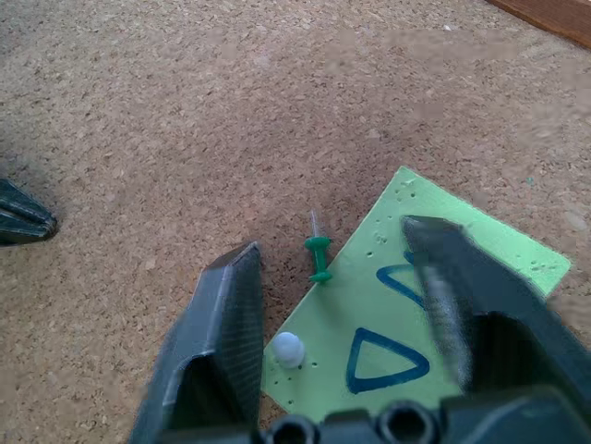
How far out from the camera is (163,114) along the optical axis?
137 millimetres

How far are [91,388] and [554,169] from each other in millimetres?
160

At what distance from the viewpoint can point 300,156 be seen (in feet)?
0.416

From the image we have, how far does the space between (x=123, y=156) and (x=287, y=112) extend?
6.2 cm

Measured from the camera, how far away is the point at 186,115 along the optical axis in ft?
0.447

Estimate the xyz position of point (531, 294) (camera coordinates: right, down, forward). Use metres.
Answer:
(0.046, 0.014, 0.069)

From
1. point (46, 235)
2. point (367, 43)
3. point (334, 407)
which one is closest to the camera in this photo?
point (334, 407)

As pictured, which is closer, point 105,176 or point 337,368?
point 337,368

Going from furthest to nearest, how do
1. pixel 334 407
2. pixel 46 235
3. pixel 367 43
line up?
pixel 367 43, pixel 46 235, pixel 334 407

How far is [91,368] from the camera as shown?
106 millimetres

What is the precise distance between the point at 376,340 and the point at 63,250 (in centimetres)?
10.5

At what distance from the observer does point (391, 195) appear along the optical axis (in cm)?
11.9

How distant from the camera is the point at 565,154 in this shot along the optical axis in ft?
0.397

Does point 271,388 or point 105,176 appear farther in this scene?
point 105,176

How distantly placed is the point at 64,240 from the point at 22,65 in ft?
0.288

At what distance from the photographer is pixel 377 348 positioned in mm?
103

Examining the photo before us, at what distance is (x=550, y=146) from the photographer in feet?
0.401

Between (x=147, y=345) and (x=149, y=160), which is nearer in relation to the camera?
(x=147, y=345)

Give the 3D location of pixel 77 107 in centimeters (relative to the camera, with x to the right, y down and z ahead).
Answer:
(-8.5, -4.5, 14.1)

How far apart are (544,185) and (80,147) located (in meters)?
0.163

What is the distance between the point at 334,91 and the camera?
5.34 inches

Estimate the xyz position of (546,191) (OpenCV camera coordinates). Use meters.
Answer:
(0.082, -0.010, 0.117)

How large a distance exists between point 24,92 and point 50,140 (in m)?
0.029
